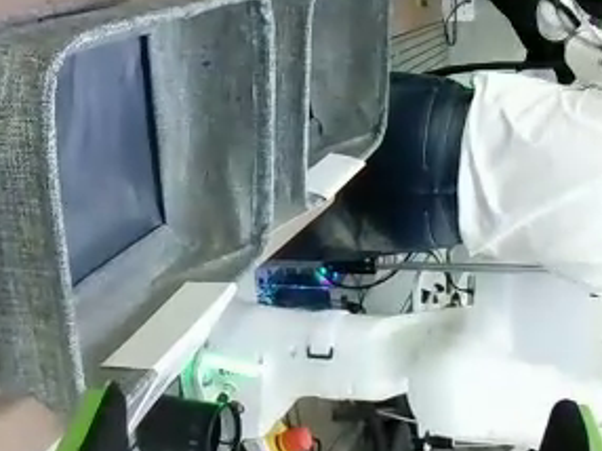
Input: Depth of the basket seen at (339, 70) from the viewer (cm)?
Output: 94
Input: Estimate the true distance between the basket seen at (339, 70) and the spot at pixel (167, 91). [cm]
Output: 38
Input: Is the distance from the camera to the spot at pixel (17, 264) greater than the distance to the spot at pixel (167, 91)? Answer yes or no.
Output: no
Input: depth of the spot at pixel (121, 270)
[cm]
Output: 57
